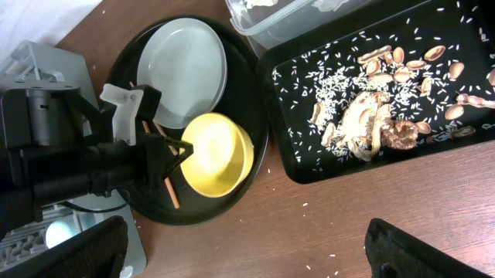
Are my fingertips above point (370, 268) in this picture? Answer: Yes.
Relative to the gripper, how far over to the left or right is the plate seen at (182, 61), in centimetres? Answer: The horizontal offset in the image from the tool tip to the plate seen at (182, 61) is 11.3 centimetres to the left.
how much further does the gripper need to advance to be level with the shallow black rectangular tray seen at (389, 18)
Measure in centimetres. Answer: The gripper's remaining advance to be level with the shallow black rectangular tray seen at (389, 18) is 28.2 centimetres.
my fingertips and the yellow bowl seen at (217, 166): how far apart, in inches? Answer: Measured at the fingertips, my distance to the yellow bowl seen at (217, 166) is 12.5 inches.
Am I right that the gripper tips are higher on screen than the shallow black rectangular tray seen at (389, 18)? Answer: No.
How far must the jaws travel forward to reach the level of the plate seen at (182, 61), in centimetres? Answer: Along the tool axis, the plate seen at (182, 61) sits beyond the tool tip by 38.8 centimetres.
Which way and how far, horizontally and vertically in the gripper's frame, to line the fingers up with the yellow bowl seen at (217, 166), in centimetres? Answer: Aligning the claw with the yellow bowl seen at (217, 166) in the end effector's frame takes 4.7 centimetres to the left and 13.9 centimetres down.
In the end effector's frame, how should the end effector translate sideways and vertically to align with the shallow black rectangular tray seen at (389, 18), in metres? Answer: In the gripper's frame, pointing the fingers straight at the shallow black rectangular tray seen at (389, 18) calls for a shift of 0.182 metres to the right and 0.079 metres up.
